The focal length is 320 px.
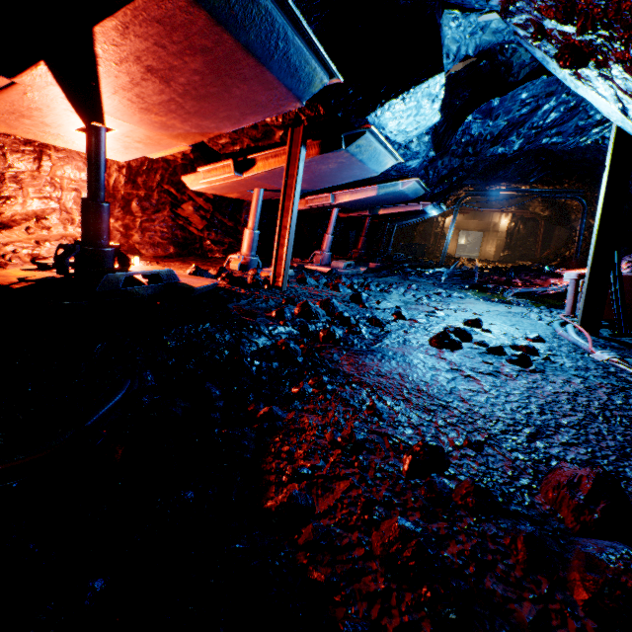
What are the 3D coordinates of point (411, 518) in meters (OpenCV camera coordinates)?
(0.35, 0.74, 1.15)

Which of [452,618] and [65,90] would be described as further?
[65,90]

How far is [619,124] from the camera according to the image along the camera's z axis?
10.2 feet

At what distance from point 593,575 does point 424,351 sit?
1964 millimetres

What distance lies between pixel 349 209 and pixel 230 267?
174 inches

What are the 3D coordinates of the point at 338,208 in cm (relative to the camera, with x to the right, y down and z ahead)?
(58, -282, 830)

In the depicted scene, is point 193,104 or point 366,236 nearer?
point 193,104

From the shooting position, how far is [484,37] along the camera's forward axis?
493 centimetres

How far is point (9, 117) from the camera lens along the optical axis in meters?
2.71

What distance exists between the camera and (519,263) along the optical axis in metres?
20.0

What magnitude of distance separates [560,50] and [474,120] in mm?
5860

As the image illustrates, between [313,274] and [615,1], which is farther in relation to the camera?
[313,274]

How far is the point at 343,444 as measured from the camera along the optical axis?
57.9 inches

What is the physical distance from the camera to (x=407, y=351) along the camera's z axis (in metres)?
2.79

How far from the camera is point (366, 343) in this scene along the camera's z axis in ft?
9.65

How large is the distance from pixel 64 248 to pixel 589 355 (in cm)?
536

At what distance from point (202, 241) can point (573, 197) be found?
14821 mm

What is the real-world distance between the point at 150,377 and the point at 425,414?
168 centimetres

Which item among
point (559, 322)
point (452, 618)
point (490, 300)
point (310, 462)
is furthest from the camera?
point (490, 300)

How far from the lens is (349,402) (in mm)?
1870

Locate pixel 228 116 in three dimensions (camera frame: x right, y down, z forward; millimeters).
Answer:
(-864, -1978, 3125)

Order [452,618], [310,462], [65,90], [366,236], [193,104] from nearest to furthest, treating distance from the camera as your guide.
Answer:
[452,618] < [310,462] < [65,90] < [193,104] < [366,236]

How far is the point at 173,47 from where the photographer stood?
2102mm
